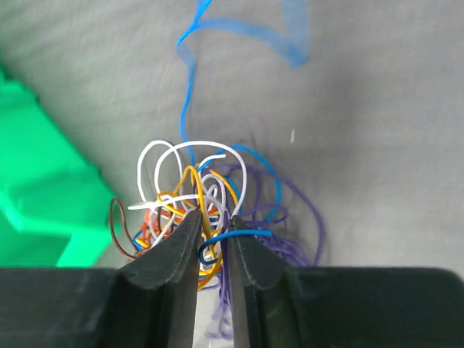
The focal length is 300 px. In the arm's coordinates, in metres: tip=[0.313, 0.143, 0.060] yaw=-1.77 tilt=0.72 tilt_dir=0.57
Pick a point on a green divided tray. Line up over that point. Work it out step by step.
Green divided tray: pixel (41, 200)
Spot straight below the gripper: (252, 191)
Offset right in the picture ≈ -0.132 m
Offset up in the picture ≈ -0.017 m
Picture right, in the arm's axes = (cos(yaw), sin(yaw)) = (cos(-1.77), sin(-1.77)) = (-0.198, -0.980)
Picture up, in the arm's axes = (-sin(yaw), cos(yaw)) = (0.980, -0.198)
Move = offset right × picture right + offset up × picture up = -0.132 × (-0.198, -0.980) + (-0.017) × (0.980, -0.198) = (0.009, 0.133) m
New position = tip + move = (0.313, 0.143) + (0.009, 0.133) = (0.322, 0.276) m
Length of the move = √(0.009² + 0.133²) = 0.133 m
Lined up before moving (within 0.02 m)? 0.133 ≥ 0.02, so no
